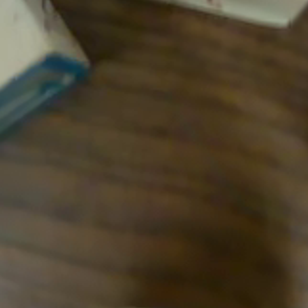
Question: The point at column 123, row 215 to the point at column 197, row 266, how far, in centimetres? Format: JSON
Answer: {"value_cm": 1.7}

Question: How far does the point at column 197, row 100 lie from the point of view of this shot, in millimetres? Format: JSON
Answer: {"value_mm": 112}

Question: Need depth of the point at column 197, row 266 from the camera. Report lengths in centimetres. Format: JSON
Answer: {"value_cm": 11.4}

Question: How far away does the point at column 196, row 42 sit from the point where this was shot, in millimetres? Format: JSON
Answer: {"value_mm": 111}

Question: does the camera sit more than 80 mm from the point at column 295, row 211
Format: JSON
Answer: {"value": true}

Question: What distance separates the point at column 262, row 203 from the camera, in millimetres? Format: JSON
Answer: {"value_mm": 112}

